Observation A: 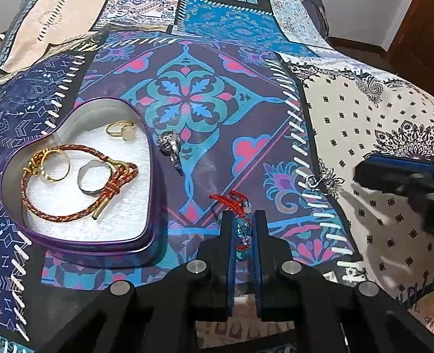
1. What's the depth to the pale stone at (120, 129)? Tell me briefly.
Maybe 14.1 centimeters.
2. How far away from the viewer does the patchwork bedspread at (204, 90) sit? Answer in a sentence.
Its depth is about 18.9 centimeters.
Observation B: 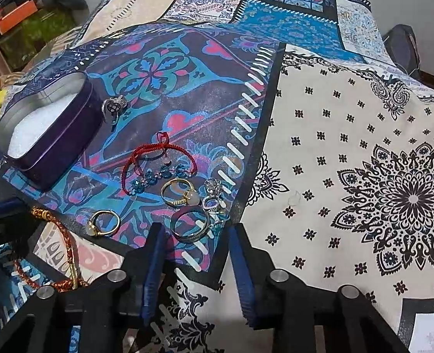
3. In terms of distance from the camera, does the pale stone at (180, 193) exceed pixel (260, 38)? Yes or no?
No.
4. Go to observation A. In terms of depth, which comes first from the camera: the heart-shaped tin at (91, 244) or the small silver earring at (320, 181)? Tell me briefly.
The heart-shaped tin.
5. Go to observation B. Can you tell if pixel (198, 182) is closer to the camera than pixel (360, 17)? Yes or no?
Yes.
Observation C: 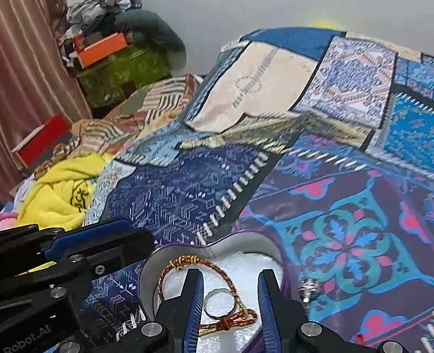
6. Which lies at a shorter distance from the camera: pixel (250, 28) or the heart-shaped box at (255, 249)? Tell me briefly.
Closer: the heart-shaped box at (255, 249)
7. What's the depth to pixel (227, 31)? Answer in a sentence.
It's roughly 139.8 centimeters from the lens.
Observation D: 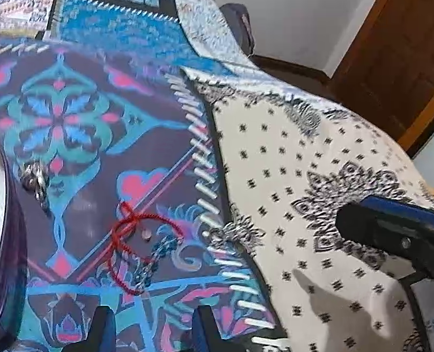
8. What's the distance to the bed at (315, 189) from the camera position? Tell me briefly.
Roughly 25.5 centimeters.
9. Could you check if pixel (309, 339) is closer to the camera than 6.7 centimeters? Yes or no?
No.
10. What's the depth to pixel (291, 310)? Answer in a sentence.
Its depth is about 17.1 centimeters.
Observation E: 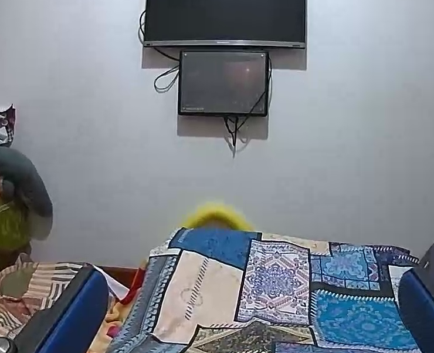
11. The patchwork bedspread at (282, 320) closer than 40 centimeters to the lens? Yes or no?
No.
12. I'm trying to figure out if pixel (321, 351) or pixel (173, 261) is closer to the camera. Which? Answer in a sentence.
It looks like pixel (321, 351) is nearer.
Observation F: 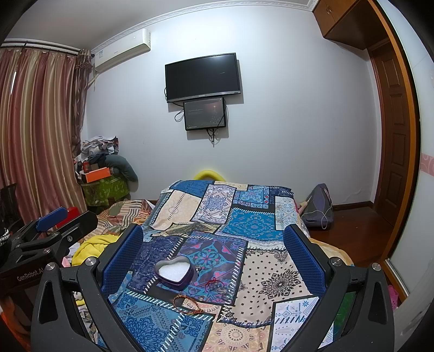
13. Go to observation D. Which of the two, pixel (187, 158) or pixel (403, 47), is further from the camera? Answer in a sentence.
The farther one is pixel (403, 47).
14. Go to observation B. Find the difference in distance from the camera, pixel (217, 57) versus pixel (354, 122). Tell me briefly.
Roughly 3.3 centimeters farther from the camera.
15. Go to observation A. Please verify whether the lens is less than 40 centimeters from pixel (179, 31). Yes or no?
Yes.
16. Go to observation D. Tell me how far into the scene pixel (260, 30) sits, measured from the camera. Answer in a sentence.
I'd say 173.8 centimeters.
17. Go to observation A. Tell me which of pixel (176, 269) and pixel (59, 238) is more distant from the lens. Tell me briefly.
Pixel (59, 238).
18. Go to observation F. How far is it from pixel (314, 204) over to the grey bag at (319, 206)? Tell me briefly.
Around 5.2 centimeters.
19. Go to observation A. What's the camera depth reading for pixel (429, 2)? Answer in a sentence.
The depth is 94.9 centimeters.
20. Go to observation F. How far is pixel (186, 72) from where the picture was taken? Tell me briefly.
Approximately 139.0 centimeters.
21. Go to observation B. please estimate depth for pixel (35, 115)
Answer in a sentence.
I'd say 16.1 centimeters.
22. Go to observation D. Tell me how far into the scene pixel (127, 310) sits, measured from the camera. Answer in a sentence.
It's roughly 13.3 centimeters from the lens.
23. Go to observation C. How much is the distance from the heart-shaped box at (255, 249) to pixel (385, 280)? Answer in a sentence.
They're about 9.7 centimeters apart.
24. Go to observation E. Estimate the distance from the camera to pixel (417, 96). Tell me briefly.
154.6 centimeters, roughly.
